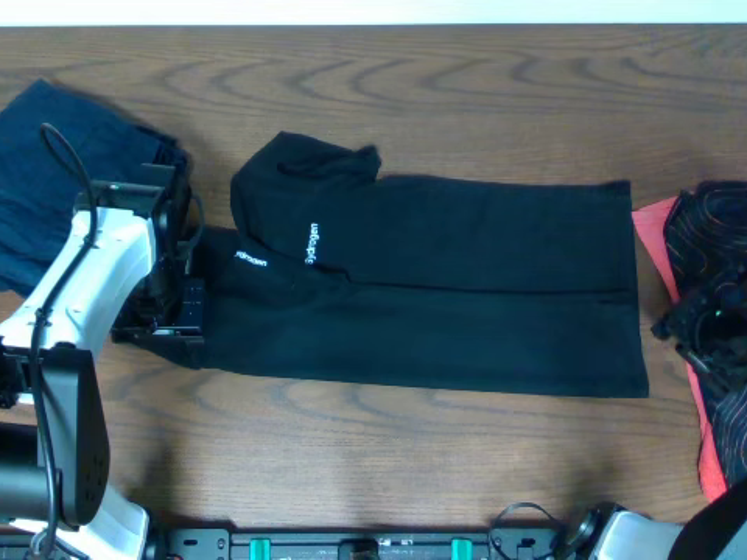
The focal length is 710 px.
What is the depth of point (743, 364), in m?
0.735
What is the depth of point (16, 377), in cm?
48.0
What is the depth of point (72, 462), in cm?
45.2
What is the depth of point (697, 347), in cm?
73.5
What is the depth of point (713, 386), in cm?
75.1
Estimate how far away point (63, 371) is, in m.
0.444
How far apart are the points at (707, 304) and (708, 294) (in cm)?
1.0
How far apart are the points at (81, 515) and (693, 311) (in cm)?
63.1
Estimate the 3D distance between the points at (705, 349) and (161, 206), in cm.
55.9
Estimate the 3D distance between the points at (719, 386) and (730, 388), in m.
0.021
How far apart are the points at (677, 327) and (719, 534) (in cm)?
34.5
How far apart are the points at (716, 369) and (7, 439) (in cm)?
67.4
